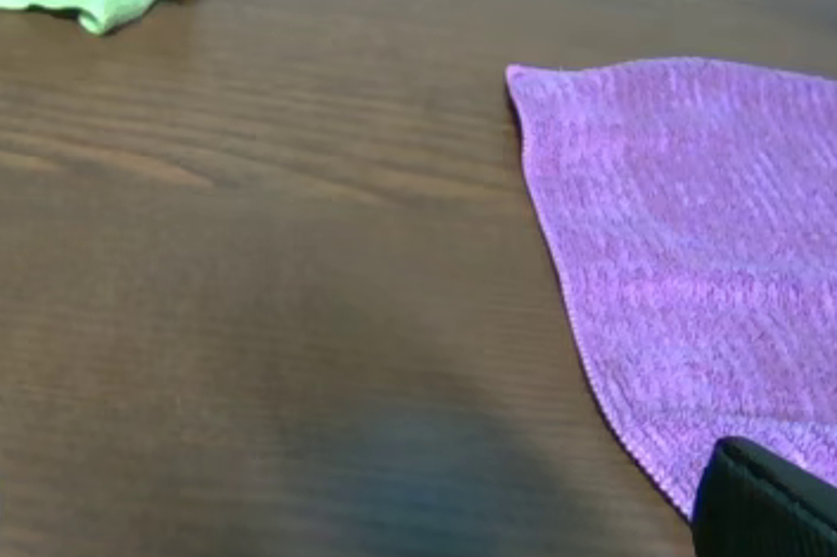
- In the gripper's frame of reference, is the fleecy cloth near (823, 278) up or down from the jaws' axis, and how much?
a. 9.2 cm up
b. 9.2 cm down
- b
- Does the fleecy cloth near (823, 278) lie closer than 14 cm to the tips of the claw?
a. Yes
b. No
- b
